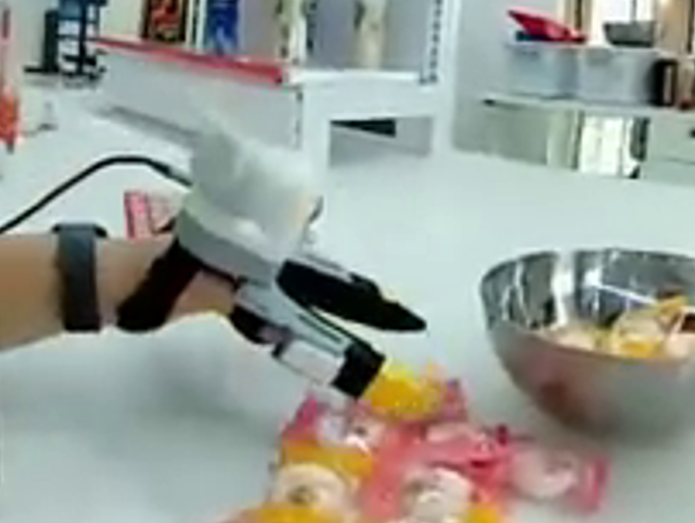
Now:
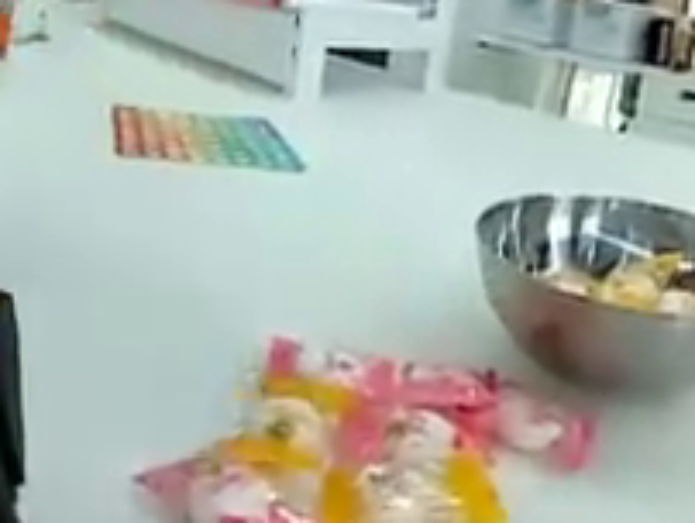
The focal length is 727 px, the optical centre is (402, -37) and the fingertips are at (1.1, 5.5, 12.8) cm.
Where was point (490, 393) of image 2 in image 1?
[502, 448]
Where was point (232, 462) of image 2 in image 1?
out of view
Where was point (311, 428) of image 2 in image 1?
[332, 492]
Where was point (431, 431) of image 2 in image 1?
[447, 487]
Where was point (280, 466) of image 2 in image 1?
out of view
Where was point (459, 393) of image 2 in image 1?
[473, 450]
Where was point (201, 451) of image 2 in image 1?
[227, 519]
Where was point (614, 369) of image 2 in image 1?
[621, 417]
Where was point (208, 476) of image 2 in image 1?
out of view
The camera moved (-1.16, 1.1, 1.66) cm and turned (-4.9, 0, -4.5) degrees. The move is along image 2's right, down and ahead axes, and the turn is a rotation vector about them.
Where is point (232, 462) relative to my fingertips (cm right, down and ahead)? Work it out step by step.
Match in image 1: out of view, so can't triangulate
Estimated depth ≈ 25.0 cm
Right of the camera ≈ -7.3 cm
Down from the camera ≈ 21.3 cm
From the fingertips = (right, down, depth) - fingertips = (-7.3, 21.3, 25.0) - (1.1, 5.5, 12.8) = (-8.4, 15.8, 12.2) cm
Between the fingers? no
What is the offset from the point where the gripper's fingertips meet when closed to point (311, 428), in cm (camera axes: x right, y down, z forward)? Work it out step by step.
Match in image 1: (332, 492)
Lens distortion: too large to triangulate
Estimated depth ≈ 28.4 cm
Right of the camera ≈ -4.2 cm
Down from the camera ≈ 21.5 cm
From the fingertips = (right, down, depth) - fingertips = (-4.2, 21.5, 28.4) - (1.1, 5.5, 12.8) = (-5.3, 16.0, 15.6) cm
Between the fingers? no
